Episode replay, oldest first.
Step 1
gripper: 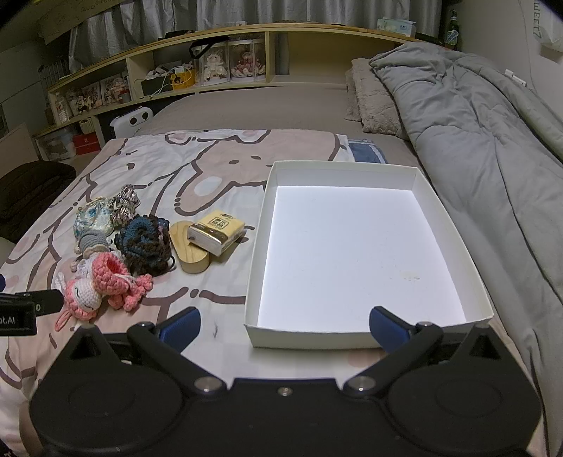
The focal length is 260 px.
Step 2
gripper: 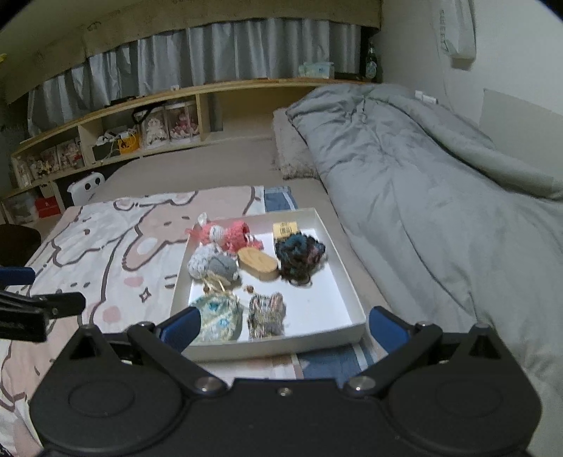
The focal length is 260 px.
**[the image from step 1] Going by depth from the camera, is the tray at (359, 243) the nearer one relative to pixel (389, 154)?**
Yes.

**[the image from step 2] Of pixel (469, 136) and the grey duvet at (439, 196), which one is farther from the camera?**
Pixel (469, 136).

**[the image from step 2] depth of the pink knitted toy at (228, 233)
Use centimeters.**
50.0 centimeters.

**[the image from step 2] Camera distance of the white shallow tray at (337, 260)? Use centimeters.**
42.7 centimeters.

